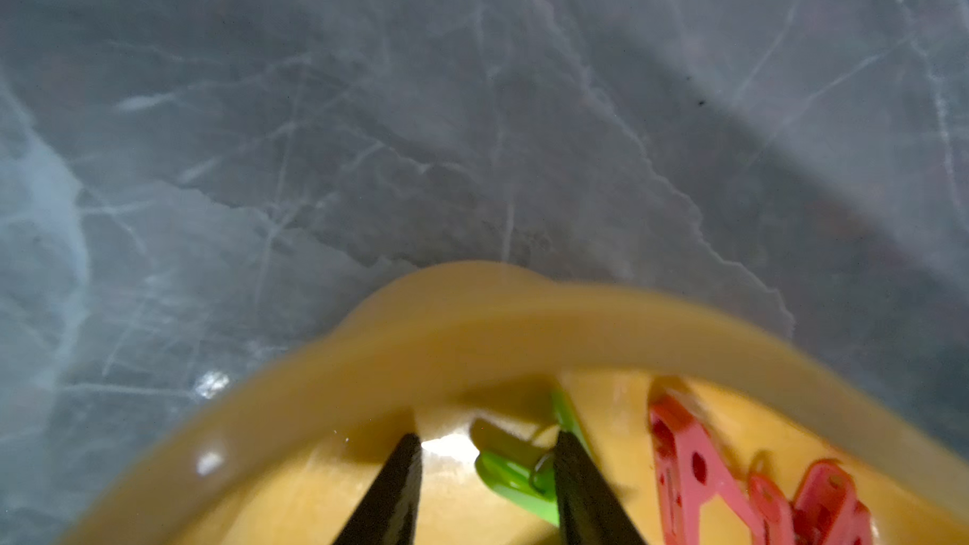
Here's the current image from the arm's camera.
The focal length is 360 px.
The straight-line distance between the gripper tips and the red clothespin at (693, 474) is 0.06 m.
